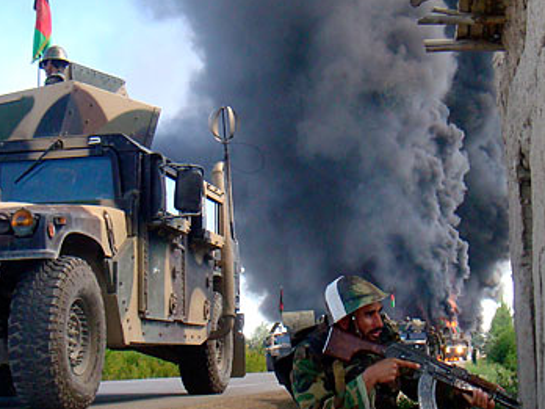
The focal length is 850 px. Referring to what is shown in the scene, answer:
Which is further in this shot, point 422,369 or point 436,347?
point 436,347

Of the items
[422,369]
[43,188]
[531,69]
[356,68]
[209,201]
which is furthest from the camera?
[356,68]

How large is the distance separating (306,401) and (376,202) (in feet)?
110

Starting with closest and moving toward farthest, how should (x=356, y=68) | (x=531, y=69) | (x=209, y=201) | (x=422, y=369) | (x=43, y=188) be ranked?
1. (x=422, y=369)
2. (x=531, y=69)
3. (x=43, y=188)
4. (x=209, y=201)
5. (x=356, y=68)

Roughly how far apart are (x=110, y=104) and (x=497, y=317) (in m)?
26.5

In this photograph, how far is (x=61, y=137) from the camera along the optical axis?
21.4 feet

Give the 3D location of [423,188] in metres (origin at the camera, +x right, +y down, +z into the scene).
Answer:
(6.72, -0.69, 37.61)

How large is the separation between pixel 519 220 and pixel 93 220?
2.87m

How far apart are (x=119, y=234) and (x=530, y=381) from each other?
3.21 meters

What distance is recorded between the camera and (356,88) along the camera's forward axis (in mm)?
35796

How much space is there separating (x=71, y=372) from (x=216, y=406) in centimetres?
154

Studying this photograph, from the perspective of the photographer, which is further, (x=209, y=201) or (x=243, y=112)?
(x=243, y=112)

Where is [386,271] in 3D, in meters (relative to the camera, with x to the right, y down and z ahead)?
(5.16, 3.06, 38.35)

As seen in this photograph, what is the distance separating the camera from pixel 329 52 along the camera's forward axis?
35.4 metres

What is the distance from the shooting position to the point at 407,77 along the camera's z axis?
3660 cm

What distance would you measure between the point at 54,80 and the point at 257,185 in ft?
95.9

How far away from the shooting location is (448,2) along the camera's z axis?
122 ft

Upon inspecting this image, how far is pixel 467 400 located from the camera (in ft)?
10.9

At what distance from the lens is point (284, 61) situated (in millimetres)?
36481

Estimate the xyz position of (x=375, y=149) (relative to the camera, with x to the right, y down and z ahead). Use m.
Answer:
(4.39, -2.34, 36.36)

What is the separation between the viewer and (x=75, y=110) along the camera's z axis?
7.12 m

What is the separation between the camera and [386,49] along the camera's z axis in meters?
36.2

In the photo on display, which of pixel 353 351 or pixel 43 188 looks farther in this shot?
pixel 43 188
